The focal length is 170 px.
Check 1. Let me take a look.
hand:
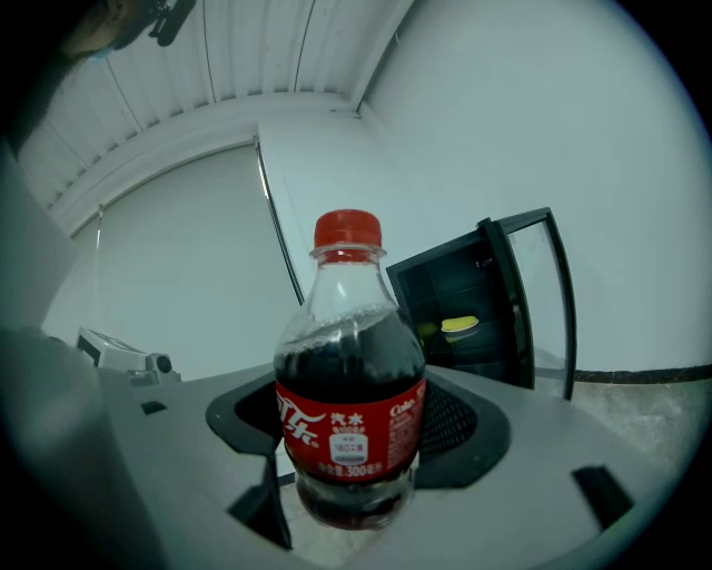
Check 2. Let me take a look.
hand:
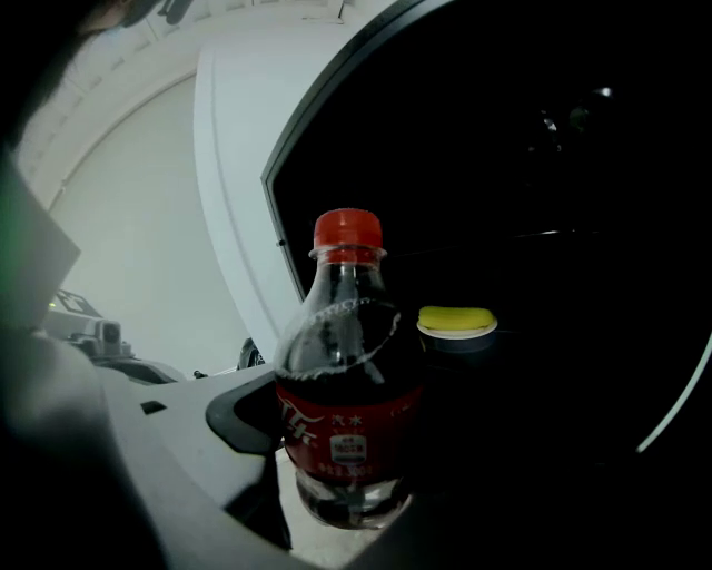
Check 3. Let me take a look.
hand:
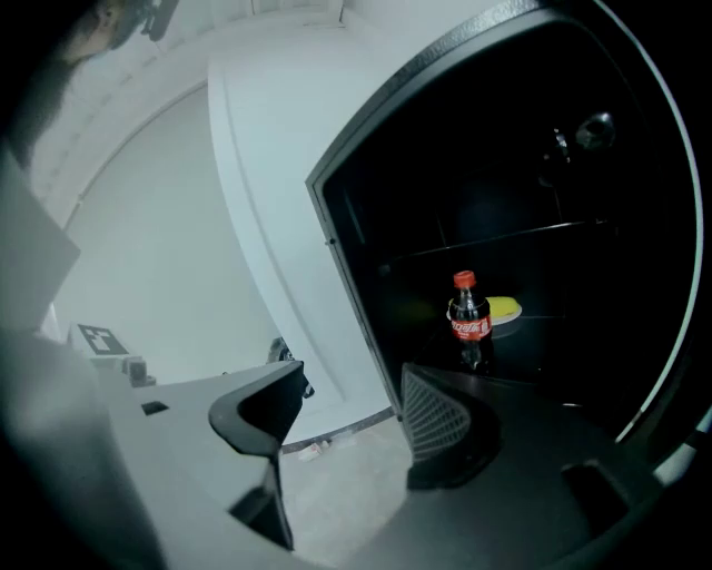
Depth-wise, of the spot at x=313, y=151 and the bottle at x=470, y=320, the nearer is the bottle at x=470, y=320.
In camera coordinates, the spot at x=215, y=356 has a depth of 76 centimetres.
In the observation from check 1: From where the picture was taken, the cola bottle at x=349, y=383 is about 7 centimetres away.
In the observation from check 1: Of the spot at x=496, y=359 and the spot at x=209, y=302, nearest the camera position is the spot at x=496, y=359.
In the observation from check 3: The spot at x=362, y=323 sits 28 centimetres from the camera.
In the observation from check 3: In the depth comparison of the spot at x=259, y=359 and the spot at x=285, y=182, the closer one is the spot at x=285, y=182.
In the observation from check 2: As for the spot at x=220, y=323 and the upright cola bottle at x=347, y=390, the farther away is the spot at x=220, y=323.
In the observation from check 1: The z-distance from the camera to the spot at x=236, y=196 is 100 centimetres.
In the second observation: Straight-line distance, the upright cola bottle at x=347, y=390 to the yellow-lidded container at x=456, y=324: 32 centimetres.
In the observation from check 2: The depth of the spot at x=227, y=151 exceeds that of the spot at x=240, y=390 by 40 centimetres.
